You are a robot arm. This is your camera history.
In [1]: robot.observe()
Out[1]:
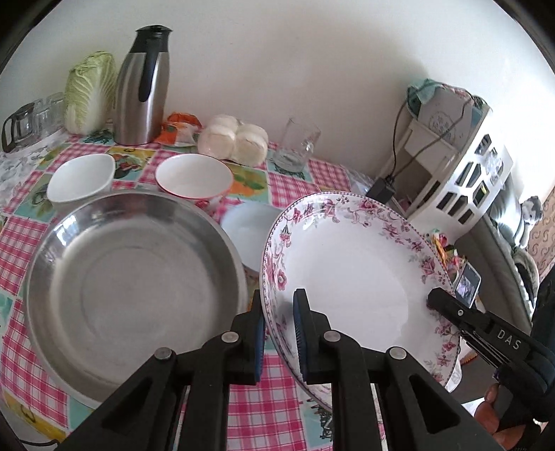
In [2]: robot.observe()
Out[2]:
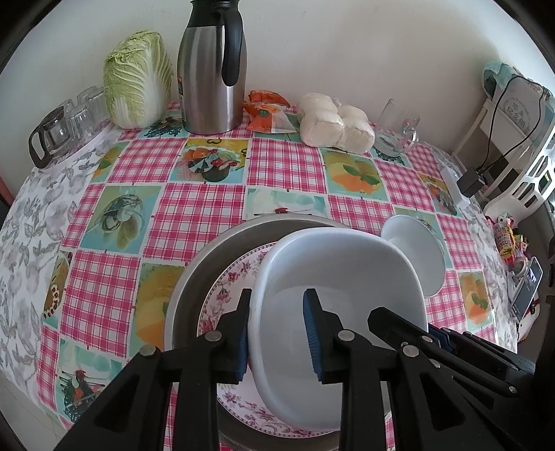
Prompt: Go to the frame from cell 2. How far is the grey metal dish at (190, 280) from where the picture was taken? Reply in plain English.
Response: It's about 16.5 cm away.

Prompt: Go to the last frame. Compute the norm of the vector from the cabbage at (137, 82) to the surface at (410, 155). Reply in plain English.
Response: Best guess: 61.7 cm.

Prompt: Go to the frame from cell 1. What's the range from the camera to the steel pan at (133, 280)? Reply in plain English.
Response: The depth is 17.9 cm.

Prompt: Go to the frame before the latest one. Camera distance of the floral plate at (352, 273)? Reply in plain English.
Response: Approximately 16.7 cm.

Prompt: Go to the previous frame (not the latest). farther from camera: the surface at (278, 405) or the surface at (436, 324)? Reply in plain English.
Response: The surface at (278, 405) is further away.

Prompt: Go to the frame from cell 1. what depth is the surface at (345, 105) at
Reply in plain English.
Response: Maybe 57.0 cm.

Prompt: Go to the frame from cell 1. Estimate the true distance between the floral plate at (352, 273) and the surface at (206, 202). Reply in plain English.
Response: I get 18.5 cm.

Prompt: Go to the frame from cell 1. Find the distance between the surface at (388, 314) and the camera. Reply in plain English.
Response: 14.9 cm from the camera.

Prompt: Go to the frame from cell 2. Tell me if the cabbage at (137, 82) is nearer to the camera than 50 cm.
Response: yes

